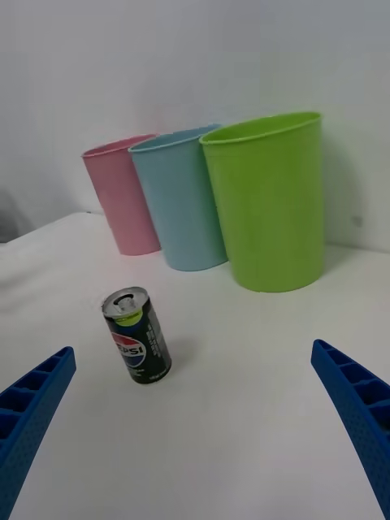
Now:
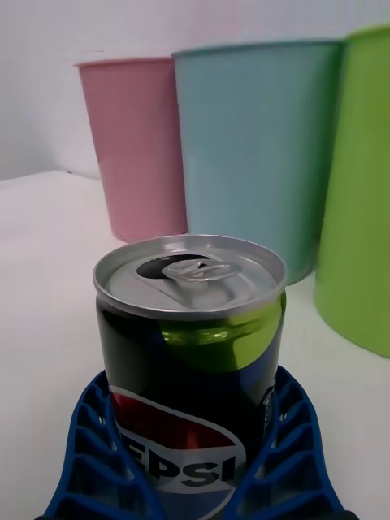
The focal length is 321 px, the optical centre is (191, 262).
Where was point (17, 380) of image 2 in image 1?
[73, 331]
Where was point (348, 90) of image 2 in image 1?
[208, 164]
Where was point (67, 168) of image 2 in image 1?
[86, 209]
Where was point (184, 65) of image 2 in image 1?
[135, 157]
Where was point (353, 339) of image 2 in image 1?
[245, 287]
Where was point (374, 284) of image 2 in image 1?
[242, 255]
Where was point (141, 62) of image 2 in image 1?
[117, 152]
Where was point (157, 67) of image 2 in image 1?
[126, 153]
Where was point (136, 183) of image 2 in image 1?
[126, 218]
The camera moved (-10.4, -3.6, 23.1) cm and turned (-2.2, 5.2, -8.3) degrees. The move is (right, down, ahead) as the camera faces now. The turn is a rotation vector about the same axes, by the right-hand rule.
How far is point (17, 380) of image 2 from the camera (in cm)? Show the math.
Match in image 1: (73, 331)
Lens distortion: small
Corrected for the turn = (73, 331) rotated by (2.2, -5.2, 8.3) degrees = (31, 300)
Parallax in y = 300 - 380 = -80 px
Pixels from centre = 300 - 262 = 38 px
Depth = (focal length * move down - pixels from centre * move ahead) / parallax = (321 * (-3.6) - 38 * 23.1) / (-80) = (-1155.6 - 877.8) / (-80) = -2033.4 / (-80) = 25.4 cm
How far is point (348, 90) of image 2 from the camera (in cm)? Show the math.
Match in image 1: (208, 164)
Lens distortion: small
Corrected for the turn = (208, 164) rotated by (2.2, -5.2, 8.3) degrees = (194, 152)
Parallax in x = 194 - 348 = -154 px
Pixels from centre = 194 - 191 = 3 px
Depth = (focal length * move right - pixels from centre * move ahead) / parallax = (321 * (-10.4) - 3 * 23.1) / (-154) = (-3338.4 - 69.3) / (-154) = -3407.7 / (-154) = 22.1 cm
